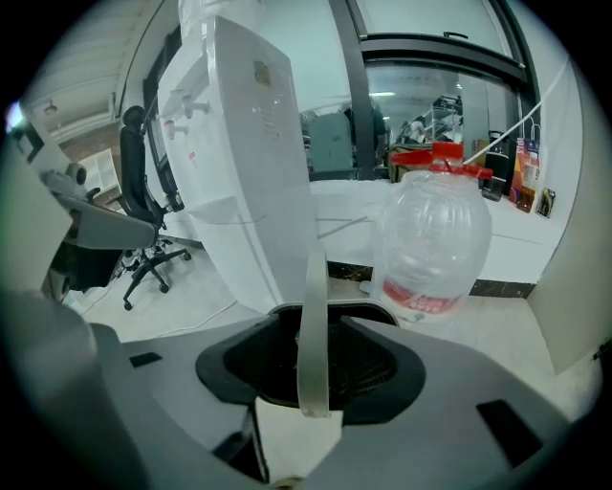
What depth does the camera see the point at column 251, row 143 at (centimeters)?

22.3 cm

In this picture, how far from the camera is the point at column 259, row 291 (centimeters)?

40.6 cm

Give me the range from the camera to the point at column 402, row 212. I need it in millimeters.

232 mm

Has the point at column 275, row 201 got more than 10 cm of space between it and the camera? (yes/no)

yes

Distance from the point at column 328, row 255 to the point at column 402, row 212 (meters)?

0.389 m

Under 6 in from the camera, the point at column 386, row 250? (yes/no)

no

